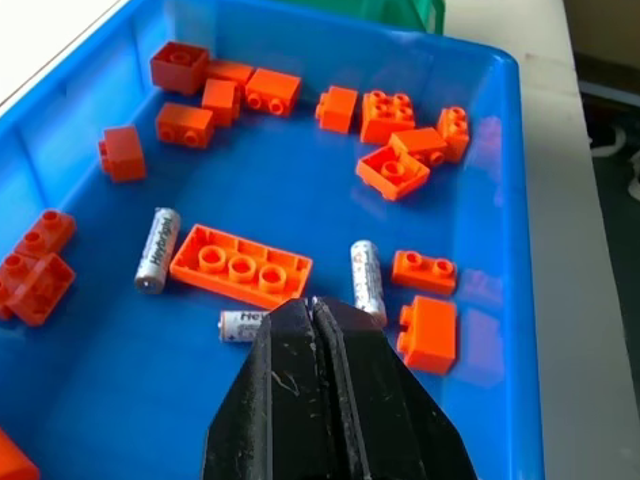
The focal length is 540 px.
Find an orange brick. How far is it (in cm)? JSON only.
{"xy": [429, 341], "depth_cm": 22.0}
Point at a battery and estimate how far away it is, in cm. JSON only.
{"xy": [157, 252], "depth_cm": 24.1}
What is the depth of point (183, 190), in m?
0.287
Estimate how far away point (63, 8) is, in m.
0.415
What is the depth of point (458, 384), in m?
0.207
